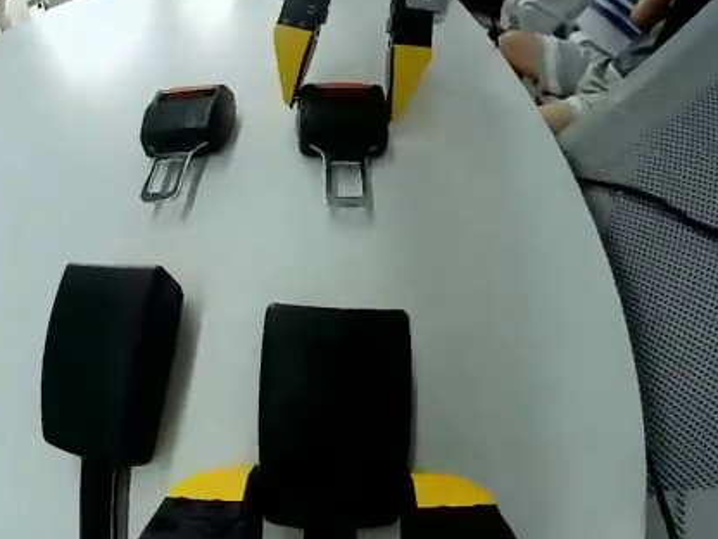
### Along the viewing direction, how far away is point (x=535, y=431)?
14 cm.

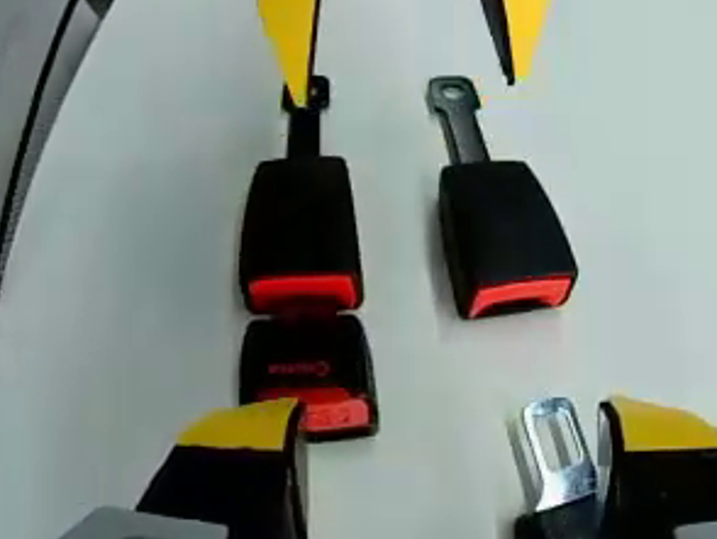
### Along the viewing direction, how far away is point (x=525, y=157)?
28 cm.

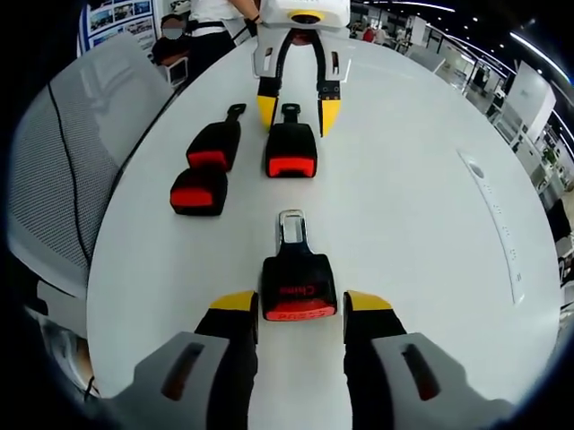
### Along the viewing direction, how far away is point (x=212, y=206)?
16 cm.

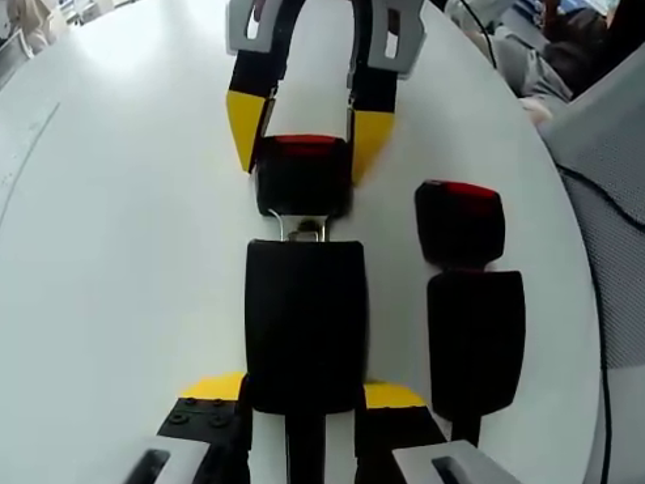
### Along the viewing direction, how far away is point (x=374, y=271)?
14 cm.

